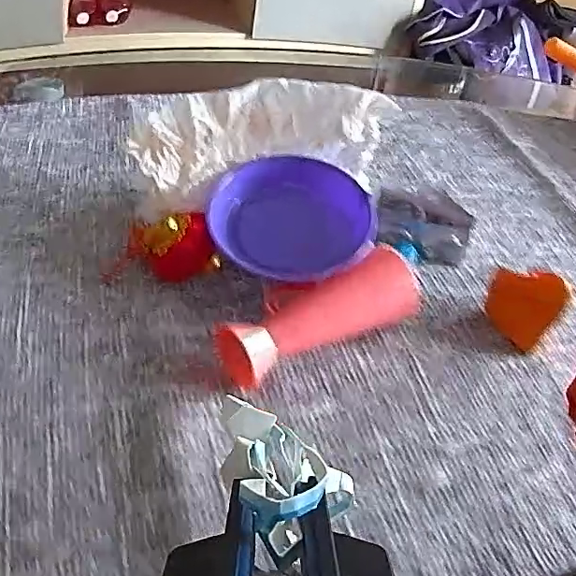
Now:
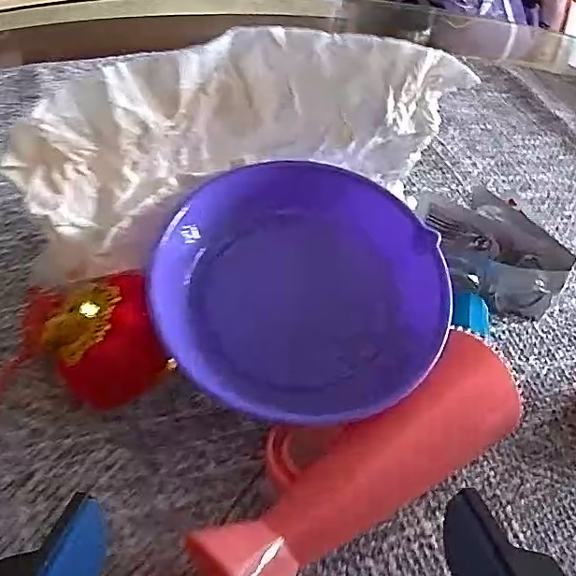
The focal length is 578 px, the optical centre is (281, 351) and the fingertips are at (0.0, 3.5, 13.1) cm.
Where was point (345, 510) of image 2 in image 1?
[306, 329]
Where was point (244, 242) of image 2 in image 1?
[262, 199]
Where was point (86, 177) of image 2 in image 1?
[174, 157]
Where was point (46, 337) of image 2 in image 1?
[145, 240]
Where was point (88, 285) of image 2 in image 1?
[171, 217]
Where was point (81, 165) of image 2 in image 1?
[172, 150]
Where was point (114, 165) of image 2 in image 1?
[191, 152]
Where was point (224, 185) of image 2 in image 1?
[253, 167]
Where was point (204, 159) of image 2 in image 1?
[241, 152]
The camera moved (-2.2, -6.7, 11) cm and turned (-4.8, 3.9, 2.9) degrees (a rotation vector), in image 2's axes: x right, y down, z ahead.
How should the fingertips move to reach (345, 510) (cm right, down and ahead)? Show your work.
In image 1: (306, 329)
Lens distortion: small
Without the rotation = (306, 329) rotated by (4.8, -3.9, -2.9) degrees = (264, 280)
Parallax in y = 280 - 510 = -230 px
Pixels from centre = 280 - 351 = -71 px
Depth = (focal length × move down - pixels from centre × move ahead) / parallax = (578 × (-6.7) - (-71) × 11) / (-230) = (-3872.6 - (-781)) / (-230) = -3091.6 / (-230) = 13.4 cm
Right of the camera ≈ 1.6 cm
Down from the camera ≈ 3.8 cm
From the fingertips = (right, down, depth) - fingertips = (1.6, 3.8, 13.4) - (0.0, 3.5, 13.1) = (1.6, 0.3, 0.3) cm
Between the fingers? yes
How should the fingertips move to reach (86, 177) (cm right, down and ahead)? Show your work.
In image 1: (174, 157)
Lens distortion: too large to triangulate
Estimated depth ≈ 14.3 cm
Right of the camera ≈ -5.2 cm
Down from the camera ≈ -4.6 cm
From the fingertips = (right, down, depth) - fingertips = (-5.2, -4.6, 14.3) - (0.0, 3.5, 13.1) = (-5.2, -8.1, 1.2) cm
Between the fingers? no
